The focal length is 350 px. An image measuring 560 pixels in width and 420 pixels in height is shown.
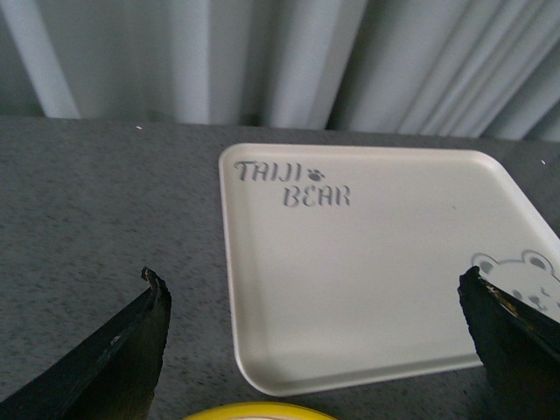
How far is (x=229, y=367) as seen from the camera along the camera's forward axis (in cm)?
26.0

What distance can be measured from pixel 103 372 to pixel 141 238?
0.921ft

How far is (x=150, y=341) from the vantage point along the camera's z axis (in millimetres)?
84

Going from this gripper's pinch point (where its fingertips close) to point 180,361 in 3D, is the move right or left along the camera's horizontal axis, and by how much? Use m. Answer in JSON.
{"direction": "left", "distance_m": 0.082}

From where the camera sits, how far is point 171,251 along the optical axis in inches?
12.83

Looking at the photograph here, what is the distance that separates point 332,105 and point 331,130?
41 millimetres

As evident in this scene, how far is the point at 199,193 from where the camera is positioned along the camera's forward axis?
38.6 cm

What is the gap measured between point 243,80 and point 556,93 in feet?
1.47

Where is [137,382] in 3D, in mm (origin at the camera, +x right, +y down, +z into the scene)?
(-33, 39, 81)

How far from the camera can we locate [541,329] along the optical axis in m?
0.08

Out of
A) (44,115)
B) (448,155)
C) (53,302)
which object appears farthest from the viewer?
(448,155)

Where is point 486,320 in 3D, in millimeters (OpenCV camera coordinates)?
(51, 26, 86)

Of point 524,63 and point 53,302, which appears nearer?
point 53,302

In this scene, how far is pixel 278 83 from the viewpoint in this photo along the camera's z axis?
415mm

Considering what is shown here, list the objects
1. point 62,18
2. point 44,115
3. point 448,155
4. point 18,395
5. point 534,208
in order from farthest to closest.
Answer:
point 448,155 → point 534,208 → point 44,115 → point 62,18 → point 18,395

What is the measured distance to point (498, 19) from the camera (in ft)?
1.29

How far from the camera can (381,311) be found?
318mm

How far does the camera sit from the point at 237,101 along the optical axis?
44.5cm

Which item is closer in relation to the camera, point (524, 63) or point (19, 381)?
point (19, 381)

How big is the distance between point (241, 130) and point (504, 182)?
14.77 inches

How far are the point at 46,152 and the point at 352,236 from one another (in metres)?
0.35

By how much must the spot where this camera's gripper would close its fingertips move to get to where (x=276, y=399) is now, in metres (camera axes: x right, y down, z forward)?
(-0.011, 0.111, 0.148)

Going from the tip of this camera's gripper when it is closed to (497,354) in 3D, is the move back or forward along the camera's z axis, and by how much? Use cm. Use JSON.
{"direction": "back", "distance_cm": 1.9}

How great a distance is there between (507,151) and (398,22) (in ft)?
1.01

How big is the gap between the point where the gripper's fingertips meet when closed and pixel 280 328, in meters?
0.20

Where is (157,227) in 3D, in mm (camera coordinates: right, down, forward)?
(-121, 12, 344)

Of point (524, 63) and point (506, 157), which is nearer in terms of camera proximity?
point (524, 63)
